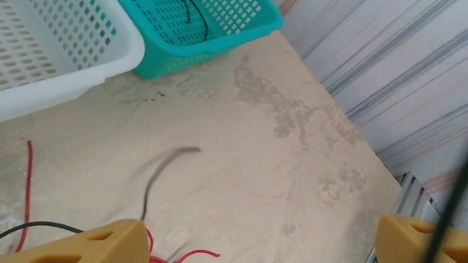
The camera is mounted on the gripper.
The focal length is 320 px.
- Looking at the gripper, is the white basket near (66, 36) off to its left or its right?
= left
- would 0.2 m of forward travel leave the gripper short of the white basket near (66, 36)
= yes
